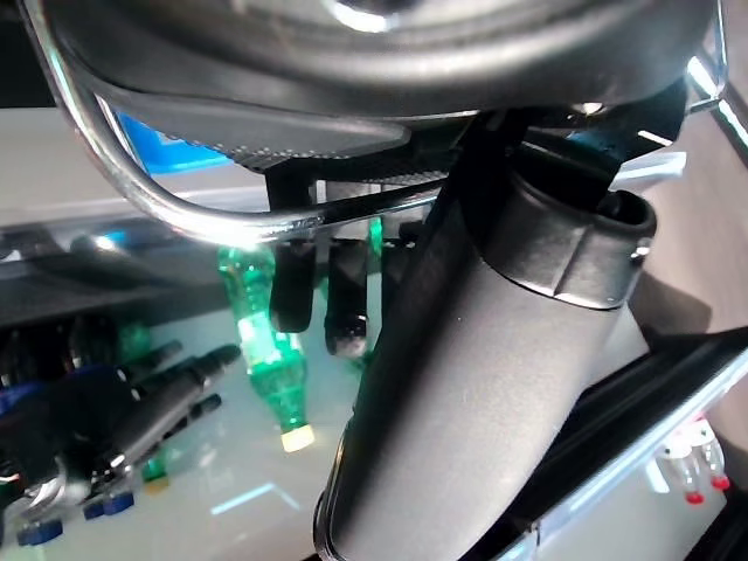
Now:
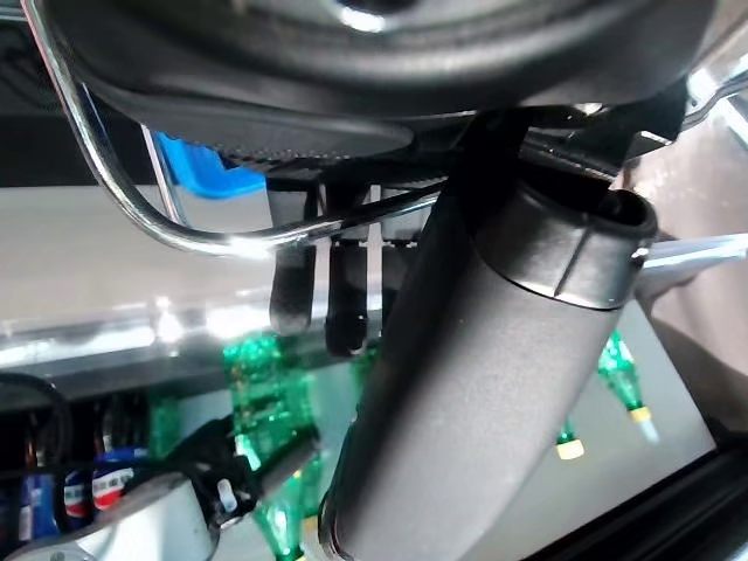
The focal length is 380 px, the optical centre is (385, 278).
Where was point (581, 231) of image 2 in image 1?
on the gripper
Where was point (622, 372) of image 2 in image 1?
hidden
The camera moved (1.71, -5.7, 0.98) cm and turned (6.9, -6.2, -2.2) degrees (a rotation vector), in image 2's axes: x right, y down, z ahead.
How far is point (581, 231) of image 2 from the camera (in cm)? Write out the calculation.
Same point in image 1: it moves with the camera, so can't triangulate
Depth by eye ≈ 7.4 cm
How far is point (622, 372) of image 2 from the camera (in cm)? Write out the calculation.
Same point in image 1: hidden, so can't triangulate
Depth by eye ≈ 59.6 cm
